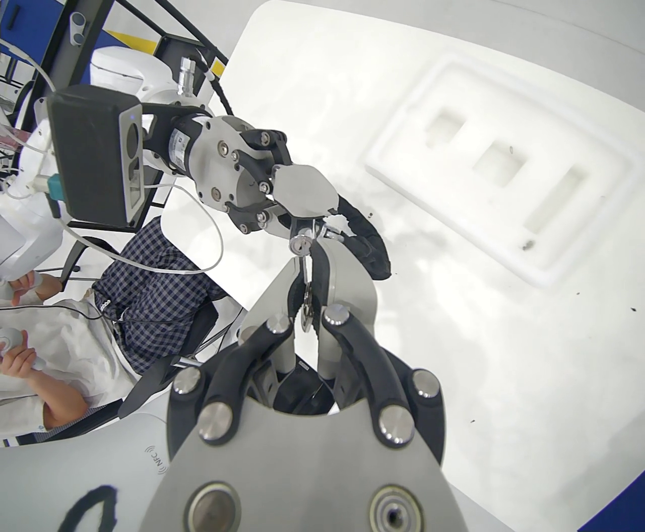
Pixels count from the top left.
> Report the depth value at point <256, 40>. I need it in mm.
509 mm
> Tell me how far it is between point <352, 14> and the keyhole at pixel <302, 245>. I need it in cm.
52 cm
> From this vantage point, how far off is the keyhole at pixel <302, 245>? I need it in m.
0.17 m
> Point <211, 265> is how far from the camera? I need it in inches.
21 in
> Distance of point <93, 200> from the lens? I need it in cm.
12 cm
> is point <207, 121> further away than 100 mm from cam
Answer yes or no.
yes
